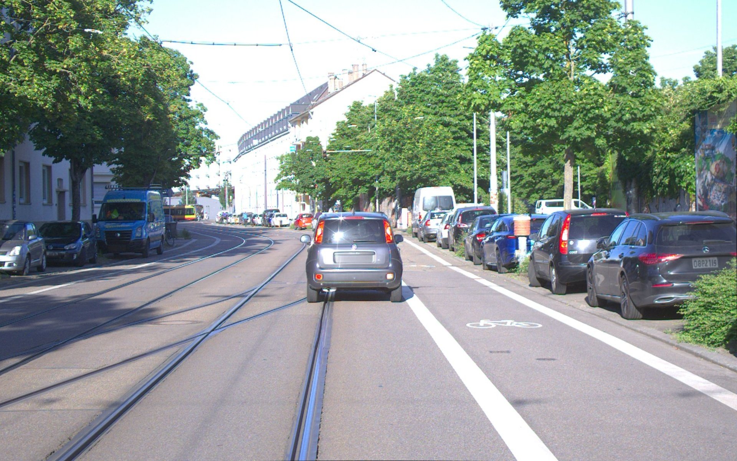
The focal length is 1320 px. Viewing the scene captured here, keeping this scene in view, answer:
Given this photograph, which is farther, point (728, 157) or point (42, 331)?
point (728, 157)

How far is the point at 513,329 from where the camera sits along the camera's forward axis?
55.6 ft

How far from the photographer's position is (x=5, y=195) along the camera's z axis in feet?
152

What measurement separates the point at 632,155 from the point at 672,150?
2658mm

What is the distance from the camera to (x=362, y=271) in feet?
69.1

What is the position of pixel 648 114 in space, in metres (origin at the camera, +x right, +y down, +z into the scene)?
(5.98, -2.34, 27.88)

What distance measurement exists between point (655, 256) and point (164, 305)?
8626mm

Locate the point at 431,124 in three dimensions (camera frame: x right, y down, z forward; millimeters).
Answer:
(3682, -5685, 74120)

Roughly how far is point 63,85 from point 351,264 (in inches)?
519

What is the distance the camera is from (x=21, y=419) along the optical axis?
9.91m

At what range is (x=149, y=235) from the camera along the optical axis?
160 ft

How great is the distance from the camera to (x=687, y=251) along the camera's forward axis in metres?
17.0

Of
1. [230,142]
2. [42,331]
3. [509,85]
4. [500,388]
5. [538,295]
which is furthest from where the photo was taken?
[230,142]

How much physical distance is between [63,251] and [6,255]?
6.24 metres

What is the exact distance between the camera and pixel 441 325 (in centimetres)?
1759

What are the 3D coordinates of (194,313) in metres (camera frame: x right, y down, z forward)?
(-2.60, 1.33, 19.96)

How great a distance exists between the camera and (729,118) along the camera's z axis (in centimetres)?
2629

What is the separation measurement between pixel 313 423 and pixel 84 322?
32.1 ft

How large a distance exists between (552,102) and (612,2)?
2401 mm

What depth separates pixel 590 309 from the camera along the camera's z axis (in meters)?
20.7

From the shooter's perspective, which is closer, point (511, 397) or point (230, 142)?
point (511, 397)

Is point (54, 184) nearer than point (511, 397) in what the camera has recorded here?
No

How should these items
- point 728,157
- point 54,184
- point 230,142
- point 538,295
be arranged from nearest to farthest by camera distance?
point 538,295
point 728,157
point 54,184
point 230,142
